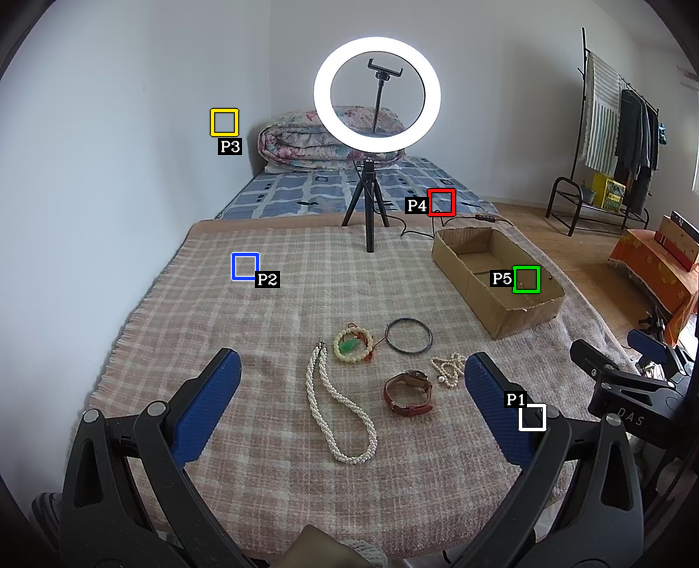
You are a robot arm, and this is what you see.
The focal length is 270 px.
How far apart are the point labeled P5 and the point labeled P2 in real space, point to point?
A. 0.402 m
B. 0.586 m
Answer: B
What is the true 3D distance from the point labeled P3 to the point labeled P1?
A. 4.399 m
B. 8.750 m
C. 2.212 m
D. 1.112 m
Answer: D
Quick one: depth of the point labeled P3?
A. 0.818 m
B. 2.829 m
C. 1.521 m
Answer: A
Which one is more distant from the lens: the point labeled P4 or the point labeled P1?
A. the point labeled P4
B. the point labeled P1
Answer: A
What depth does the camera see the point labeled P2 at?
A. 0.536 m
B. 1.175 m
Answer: A
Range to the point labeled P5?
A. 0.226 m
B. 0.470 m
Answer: B
